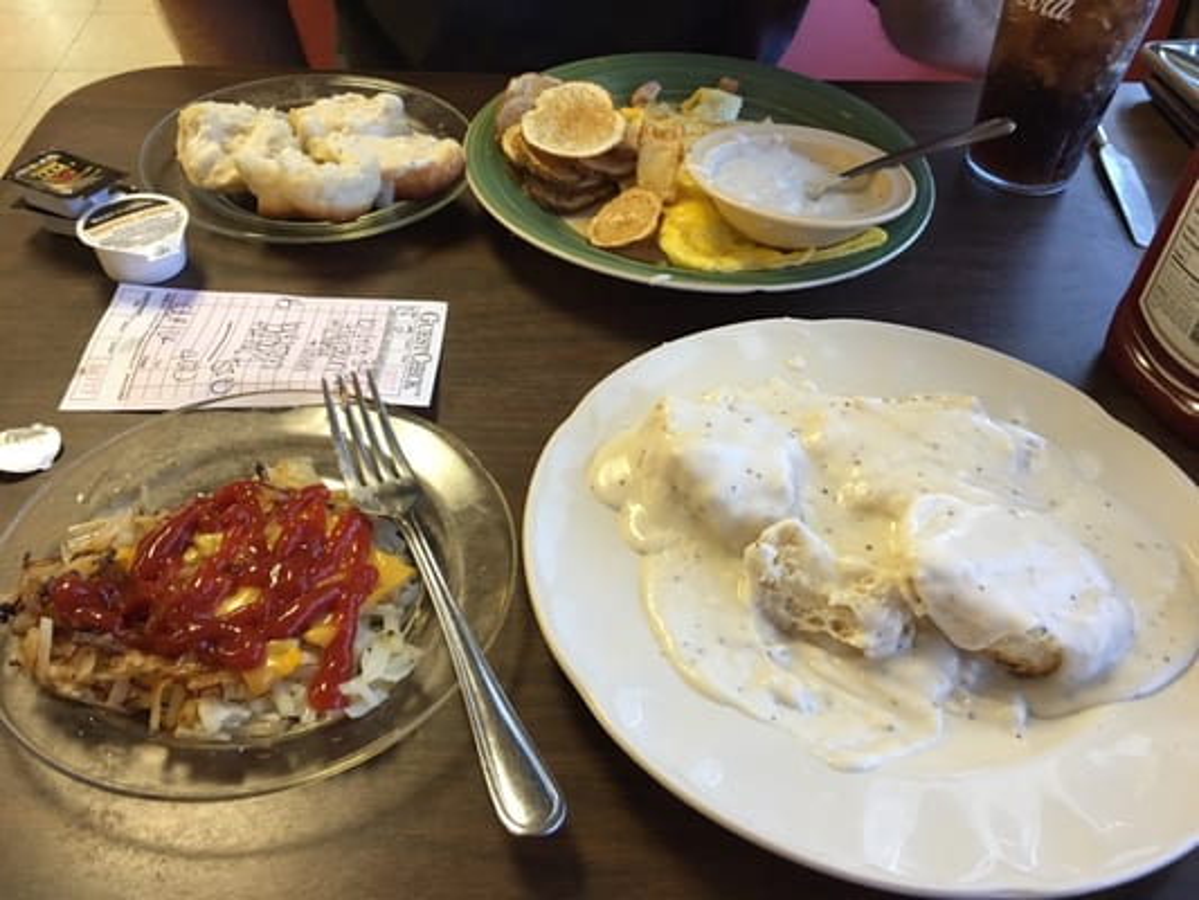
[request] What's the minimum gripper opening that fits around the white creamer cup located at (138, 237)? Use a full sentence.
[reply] The width of the white creamer cup located at (138, 237) is 4.9 centimeters.
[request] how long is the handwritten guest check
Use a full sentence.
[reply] The object referred to as the handwritten guest check is roughly 15.4 centimeters long.
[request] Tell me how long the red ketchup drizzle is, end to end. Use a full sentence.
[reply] Along its longest axis, the red ketchup drizzle measures 10.9 centimeters.
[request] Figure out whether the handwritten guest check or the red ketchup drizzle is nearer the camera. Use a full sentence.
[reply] Between the handwritten guest check and the red ketchup drizzle, the nearer to the camera turns out to be the red ketchup drizzle.
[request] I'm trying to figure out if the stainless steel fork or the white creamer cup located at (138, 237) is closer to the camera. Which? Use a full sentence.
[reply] Between the stainless steel fork and the white creamer cup located at (138, 237), the one that comes first in depth is the stainless steel fork.
